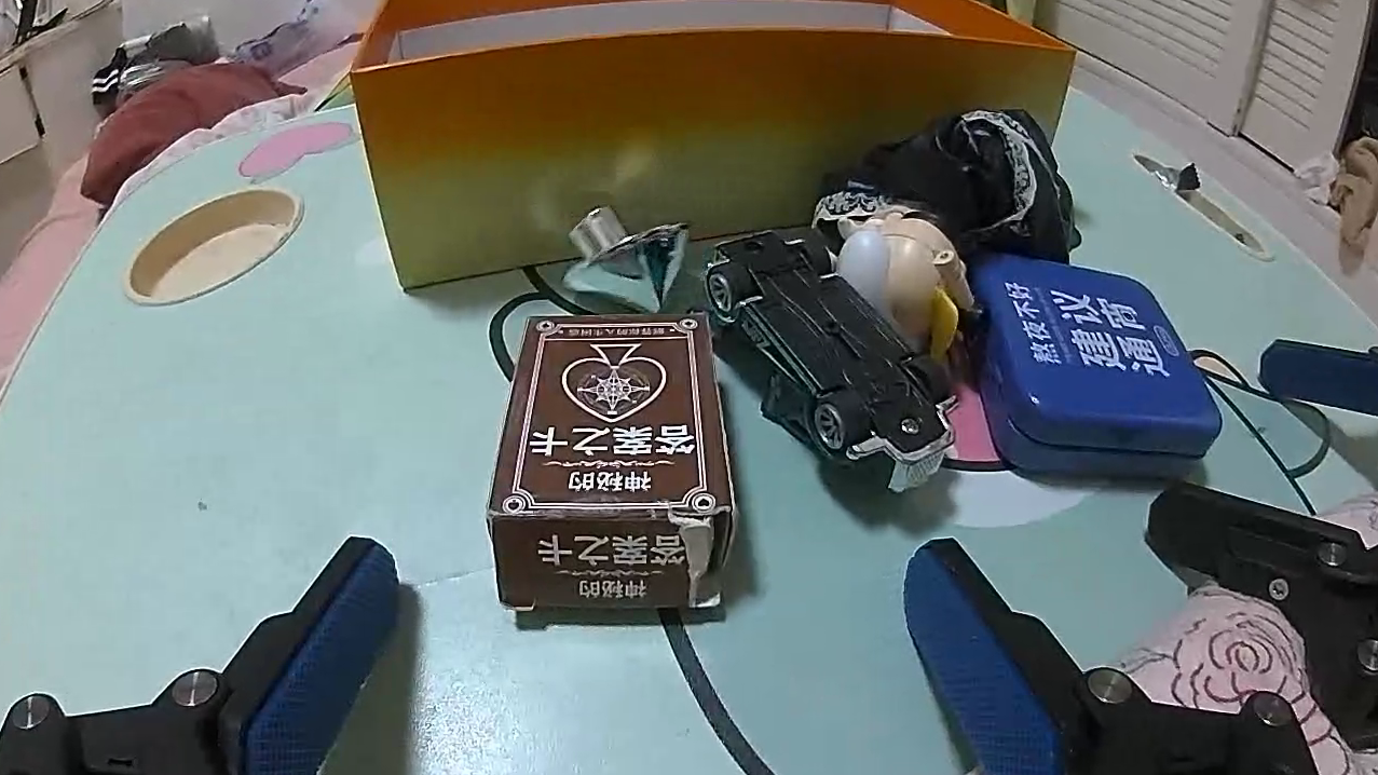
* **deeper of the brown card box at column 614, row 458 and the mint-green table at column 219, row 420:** mint-green table
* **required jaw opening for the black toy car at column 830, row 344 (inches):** 1.3
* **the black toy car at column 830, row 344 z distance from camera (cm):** 12.7
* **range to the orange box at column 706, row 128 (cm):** 17.3
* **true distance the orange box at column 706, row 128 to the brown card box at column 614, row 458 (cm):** 10.4
